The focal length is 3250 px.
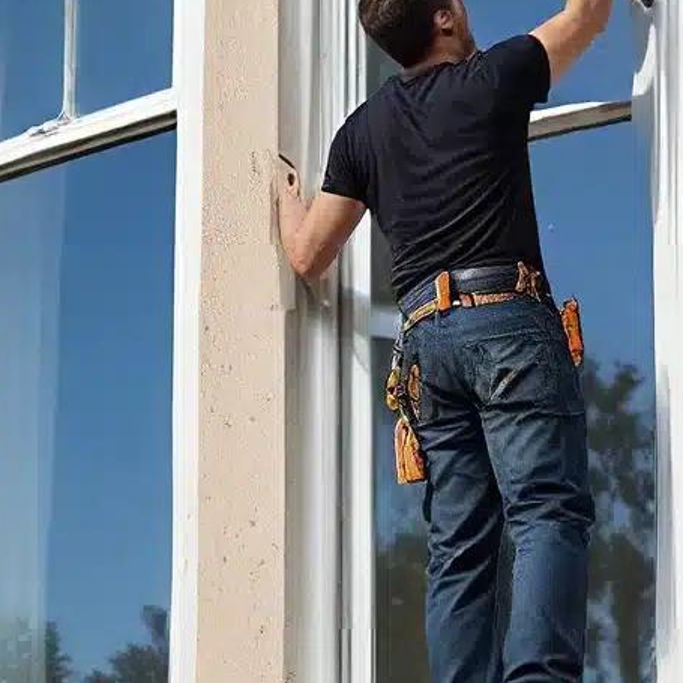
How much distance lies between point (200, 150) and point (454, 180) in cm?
96

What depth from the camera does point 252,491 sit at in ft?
23.5

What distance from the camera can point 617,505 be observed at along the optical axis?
6.76 meters

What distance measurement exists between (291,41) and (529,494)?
4.78ft

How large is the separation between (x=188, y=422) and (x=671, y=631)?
1.38m

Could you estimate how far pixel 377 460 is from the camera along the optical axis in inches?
284

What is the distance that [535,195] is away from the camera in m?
7.04

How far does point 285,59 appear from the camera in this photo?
7.37 m

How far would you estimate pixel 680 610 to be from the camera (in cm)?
648

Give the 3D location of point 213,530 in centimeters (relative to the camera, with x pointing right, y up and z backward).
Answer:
(-28, -42, -722)

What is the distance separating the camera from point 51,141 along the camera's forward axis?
7.91 meters

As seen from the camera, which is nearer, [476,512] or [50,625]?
[476,512]

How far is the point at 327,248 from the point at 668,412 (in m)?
0.95

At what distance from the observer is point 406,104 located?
6.81m

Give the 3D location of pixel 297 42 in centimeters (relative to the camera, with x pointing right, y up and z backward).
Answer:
(-10, 68, -739)

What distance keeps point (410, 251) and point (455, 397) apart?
1.11 ft

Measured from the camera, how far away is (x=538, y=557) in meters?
6.38

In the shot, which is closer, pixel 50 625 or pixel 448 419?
pixel 448 419

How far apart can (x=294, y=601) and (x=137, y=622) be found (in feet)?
2.08

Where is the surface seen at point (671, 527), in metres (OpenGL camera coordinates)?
(0.66, -0.37, -6.53)
